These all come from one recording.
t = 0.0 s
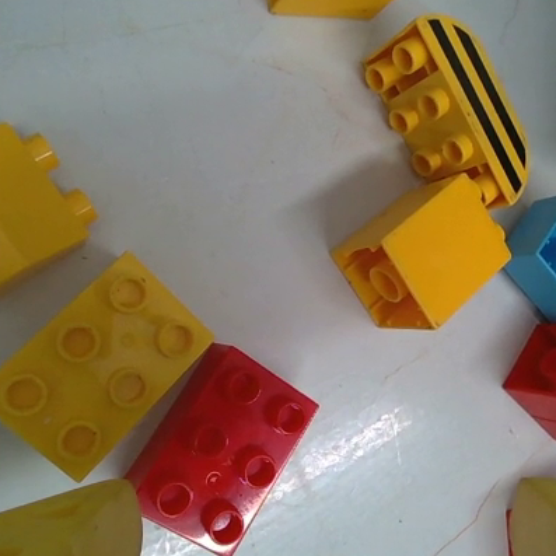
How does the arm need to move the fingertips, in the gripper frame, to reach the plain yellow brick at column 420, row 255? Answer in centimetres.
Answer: right by 2.8, up by 1.6, forward by 8.0
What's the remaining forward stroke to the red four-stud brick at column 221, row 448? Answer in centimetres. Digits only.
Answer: 4.3
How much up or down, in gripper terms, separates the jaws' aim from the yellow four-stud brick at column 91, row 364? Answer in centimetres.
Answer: up by 0.2
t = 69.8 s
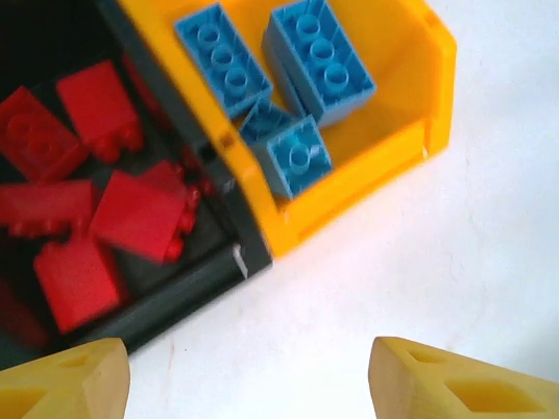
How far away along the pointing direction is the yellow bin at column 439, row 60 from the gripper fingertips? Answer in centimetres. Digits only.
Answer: 13.5
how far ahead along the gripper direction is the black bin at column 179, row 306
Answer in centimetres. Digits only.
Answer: 9.2
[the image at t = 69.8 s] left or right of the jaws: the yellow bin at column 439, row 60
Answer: right
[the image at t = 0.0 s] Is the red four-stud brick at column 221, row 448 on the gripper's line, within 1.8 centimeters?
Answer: no
